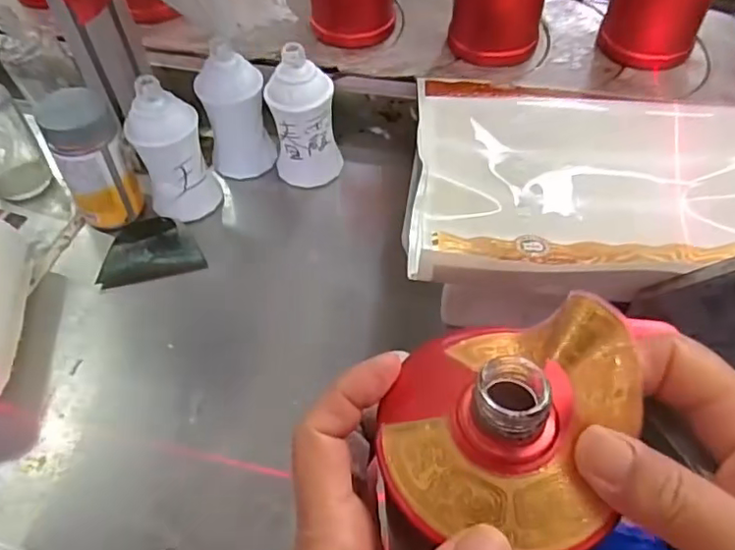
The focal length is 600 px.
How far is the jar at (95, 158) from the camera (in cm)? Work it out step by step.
Edges: (60, 89), (125, 225)
Actual span ≈ 12.1 cm
Apparent span = √((125 − 60)² + (225 − 89)²) = 151 px
Depth = focal length × actual span / apparent span = 600 × 12.1 / 151 = 48.1 cm
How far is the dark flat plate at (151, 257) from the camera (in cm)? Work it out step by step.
Edges: (94, 282), (206, 260)
Actual span ≈ 9.3 cm
Apparent span = √((206 − 94)² + (282 − 260)²) = 114 px
Depth = focal length × actual span / apparent span = 600 × 9.3 / 114 = 48.9 cm
